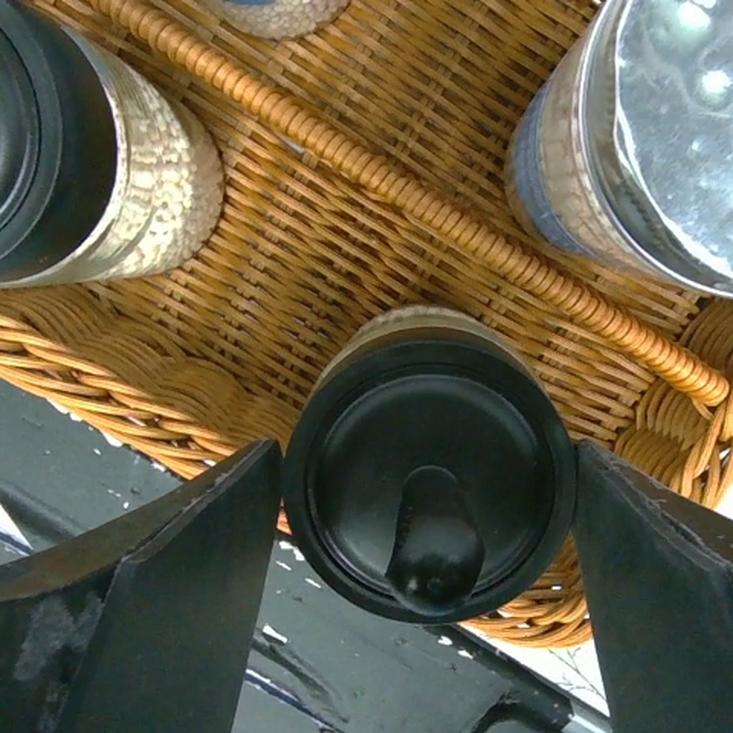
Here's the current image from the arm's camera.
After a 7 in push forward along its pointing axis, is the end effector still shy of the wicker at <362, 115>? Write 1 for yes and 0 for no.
0
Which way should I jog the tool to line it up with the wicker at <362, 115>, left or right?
left
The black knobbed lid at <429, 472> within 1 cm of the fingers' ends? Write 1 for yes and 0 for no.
0
